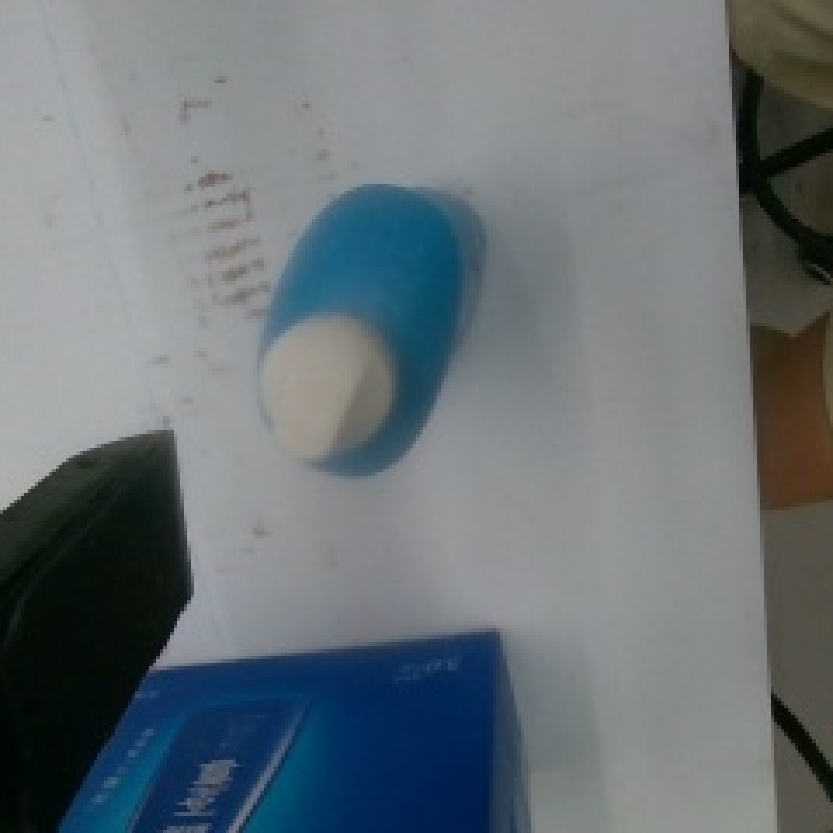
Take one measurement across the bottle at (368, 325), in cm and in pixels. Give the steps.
True size: about 5.1 cm
Endpoints: (274, 289), (446, 356)
Size in the image = sqrt((446 - 274)^2 + (356 - 289)^2) = 185 px
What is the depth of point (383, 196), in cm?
21.5
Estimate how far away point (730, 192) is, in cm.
34.4
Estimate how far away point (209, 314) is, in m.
0.376
